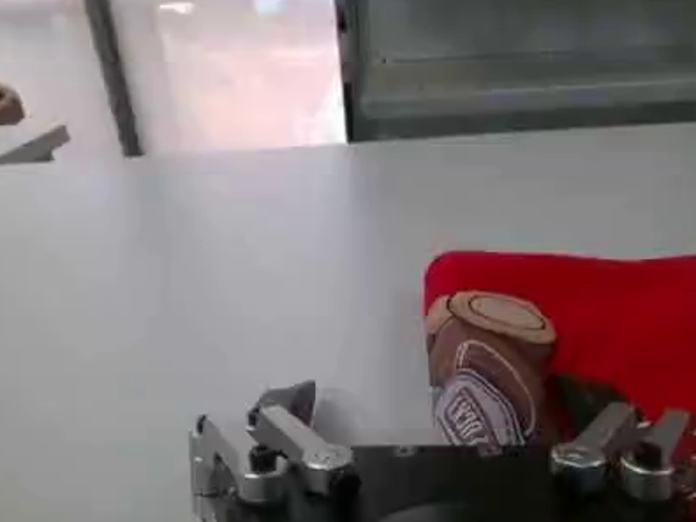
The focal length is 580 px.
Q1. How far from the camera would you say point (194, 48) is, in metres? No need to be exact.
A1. Somewhere near 1.6 m.

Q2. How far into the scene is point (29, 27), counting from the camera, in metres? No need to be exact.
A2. 1.7 m from the camera.

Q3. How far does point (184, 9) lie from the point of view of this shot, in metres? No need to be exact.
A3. Its depth is about 1.6 m.

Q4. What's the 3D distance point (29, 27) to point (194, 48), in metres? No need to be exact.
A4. My estimate is 0.5 m.

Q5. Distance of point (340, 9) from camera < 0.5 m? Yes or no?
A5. No

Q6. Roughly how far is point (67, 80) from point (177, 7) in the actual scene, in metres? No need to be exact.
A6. approx 0.4 m

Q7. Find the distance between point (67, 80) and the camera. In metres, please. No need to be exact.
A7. Point (67, 80) sits about 1.7 m away.

